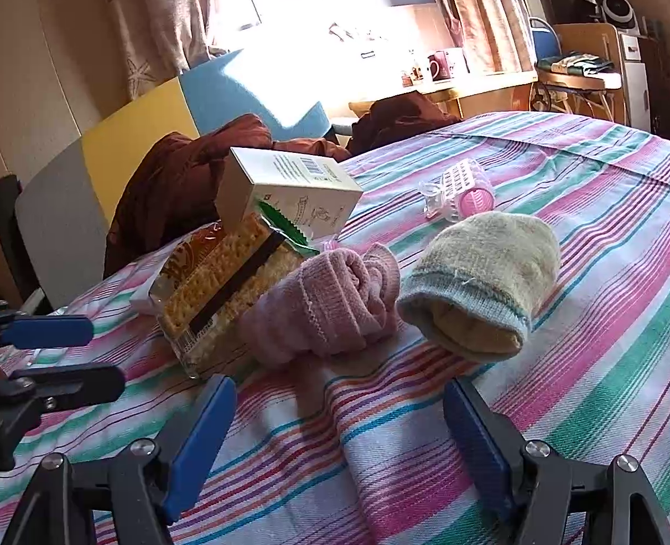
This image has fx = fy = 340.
What's the z-distance of the cracker pack @ (224, 284) from the camera? Report lengths in m. A rough figure will do. Number only. 0.19
I'd like the distance from the camera to the rolled cream sock @ (484, 279). Report lengths in m. A rough figure will do. Number only. 0.12
distance from camera to the small carton @ (285, 188)? Report lengths in m. A rough figure will do. Number only. 0.21
How far does the camera sit from the rolled pink sock @ (329, 301)? Report lengths in m. A rough figure will do. Number only. 0.14
depth of the pink hair roller @ (462, 190)
Report lengths in m. A rough figure will do. Number only. 0.22
For my depth test, please say which of pixel (295, 483) and pixel (483, 30) is the farther object. pixel (483, 30)
Depth-wise, which is further back, pixel (352, 233) or pixel (441, 251)? pixel (352, 233)
Which is nearest the camera out of pixel (432, 346) and pixel (236, 108)? pixel (432, 346)
